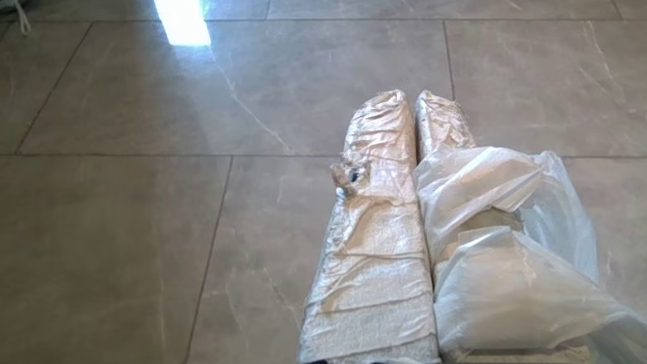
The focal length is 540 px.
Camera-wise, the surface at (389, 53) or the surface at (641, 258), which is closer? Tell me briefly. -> The surface at (641, 258), by the look of it.
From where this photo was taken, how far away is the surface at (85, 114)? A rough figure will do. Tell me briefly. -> 1.09m from the camera.
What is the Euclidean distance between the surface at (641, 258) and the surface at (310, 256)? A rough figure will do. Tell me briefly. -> Best guess: 0.52m.
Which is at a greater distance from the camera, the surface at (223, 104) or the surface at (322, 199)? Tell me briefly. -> The surface at (223, 104), I'd say.
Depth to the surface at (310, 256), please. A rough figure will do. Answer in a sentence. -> It's 0.85m away.
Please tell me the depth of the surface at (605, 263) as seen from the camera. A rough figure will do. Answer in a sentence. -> It's roughly 0.80m from the lens.
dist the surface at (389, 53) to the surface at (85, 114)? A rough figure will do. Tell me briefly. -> Close to 0.63m.
